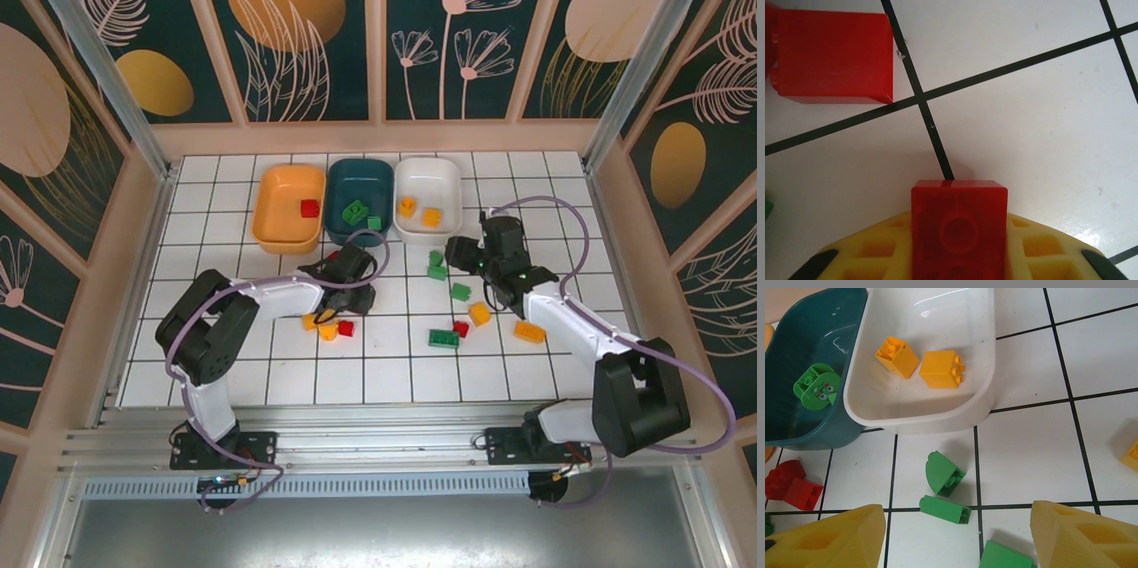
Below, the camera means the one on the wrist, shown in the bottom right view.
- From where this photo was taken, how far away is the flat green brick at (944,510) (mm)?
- The flat green brick at (944,510) sits about 201 mm away.
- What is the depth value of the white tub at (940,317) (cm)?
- 33.0 cm from the camera.
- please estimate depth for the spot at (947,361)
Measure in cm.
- About 25.6 cm from the camera.
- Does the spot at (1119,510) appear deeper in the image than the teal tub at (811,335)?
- No
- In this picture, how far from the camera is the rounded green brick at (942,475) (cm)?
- Approximately 21.3 cm.
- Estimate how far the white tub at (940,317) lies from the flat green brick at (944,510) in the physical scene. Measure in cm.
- Around 26.6 cm, point to point.
